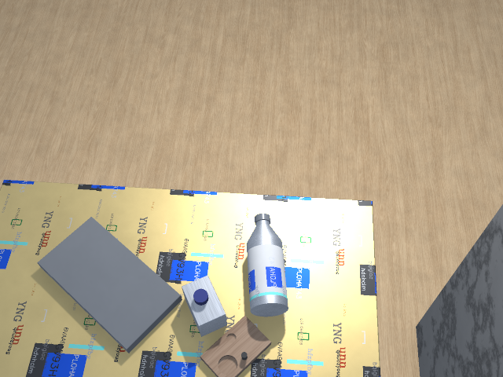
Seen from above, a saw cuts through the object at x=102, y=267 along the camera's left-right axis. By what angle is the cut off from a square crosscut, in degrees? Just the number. 48
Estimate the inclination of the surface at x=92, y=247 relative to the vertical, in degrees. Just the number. 90
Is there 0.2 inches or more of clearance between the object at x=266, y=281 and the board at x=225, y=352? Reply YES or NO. YES
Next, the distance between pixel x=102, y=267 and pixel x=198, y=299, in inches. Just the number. 8.2
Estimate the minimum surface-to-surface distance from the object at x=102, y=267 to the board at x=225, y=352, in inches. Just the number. 3.9
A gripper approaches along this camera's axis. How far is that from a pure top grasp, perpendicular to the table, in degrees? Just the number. 32
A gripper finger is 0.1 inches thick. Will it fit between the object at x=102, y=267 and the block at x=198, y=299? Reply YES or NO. YES
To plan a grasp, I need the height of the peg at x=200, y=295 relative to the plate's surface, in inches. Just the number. 0.5
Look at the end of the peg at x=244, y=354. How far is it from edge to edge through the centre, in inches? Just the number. 0.4
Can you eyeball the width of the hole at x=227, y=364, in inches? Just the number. 1.3
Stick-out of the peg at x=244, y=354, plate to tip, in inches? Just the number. 0.6
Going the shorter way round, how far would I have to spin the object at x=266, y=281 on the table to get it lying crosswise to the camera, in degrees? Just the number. 87
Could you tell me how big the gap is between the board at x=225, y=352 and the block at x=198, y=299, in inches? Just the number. 0.5
